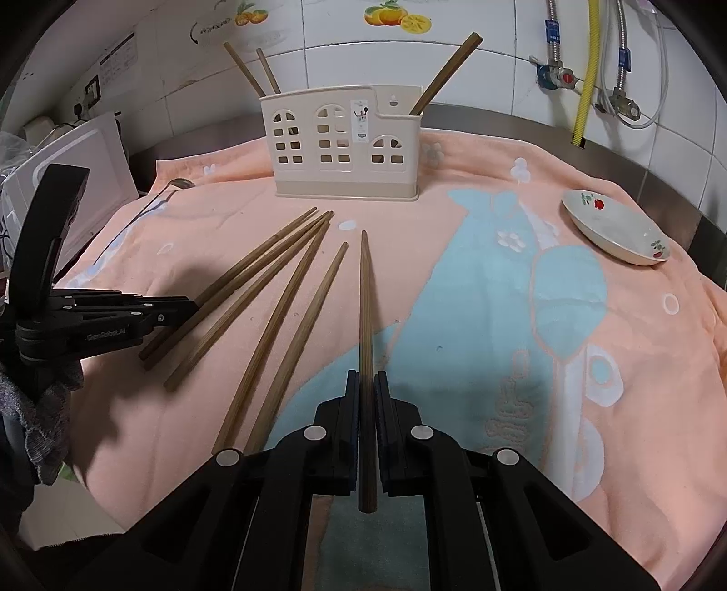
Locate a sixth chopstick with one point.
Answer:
[365, 309]

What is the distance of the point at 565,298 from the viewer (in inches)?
7.56

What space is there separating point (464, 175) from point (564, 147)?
0.190 meters

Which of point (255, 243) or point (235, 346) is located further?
point (255, 243)

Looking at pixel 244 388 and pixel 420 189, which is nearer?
pixel 244 388

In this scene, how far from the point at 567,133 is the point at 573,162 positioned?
51 millimetres

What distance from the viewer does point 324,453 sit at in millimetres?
70

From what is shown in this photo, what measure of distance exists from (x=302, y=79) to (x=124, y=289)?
0.408m

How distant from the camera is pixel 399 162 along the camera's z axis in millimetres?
288

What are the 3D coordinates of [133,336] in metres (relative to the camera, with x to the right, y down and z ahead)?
(-0.131, 0.016, 0.120)

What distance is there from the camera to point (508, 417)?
0.132 metres

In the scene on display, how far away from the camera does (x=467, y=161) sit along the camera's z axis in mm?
365

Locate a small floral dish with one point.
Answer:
(613, 227)

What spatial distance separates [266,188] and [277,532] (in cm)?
42.5

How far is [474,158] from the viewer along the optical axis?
1.179ft

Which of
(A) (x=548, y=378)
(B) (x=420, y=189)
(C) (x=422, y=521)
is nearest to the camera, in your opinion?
(C) (x=422, y=521)

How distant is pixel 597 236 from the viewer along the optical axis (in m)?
0.233

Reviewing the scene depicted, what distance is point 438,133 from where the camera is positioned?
34.9 centimetres

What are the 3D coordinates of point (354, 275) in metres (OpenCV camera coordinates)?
(-0.006, -0.027, 0.223)
